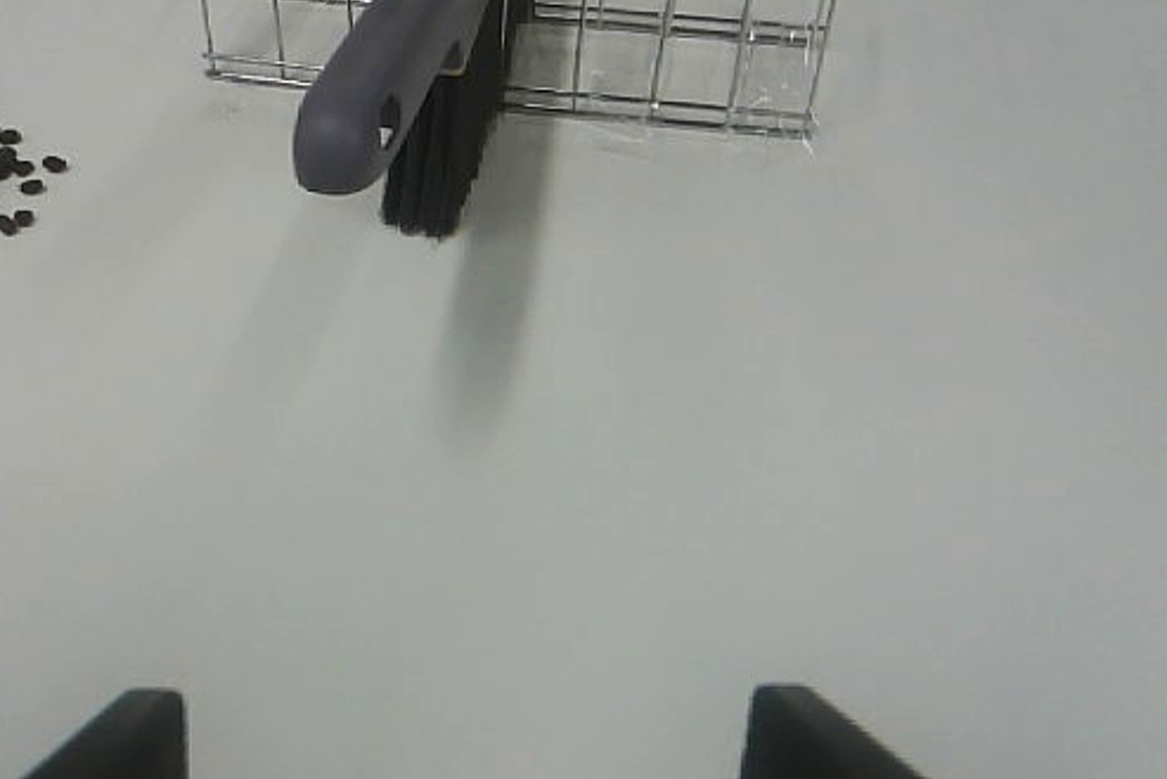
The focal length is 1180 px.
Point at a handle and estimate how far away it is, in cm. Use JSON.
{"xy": [415, 31], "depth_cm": 38.8}
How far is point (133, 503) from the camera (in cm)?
43.1
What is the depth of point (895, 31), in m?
0.617
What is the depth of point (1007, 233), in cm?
51.8
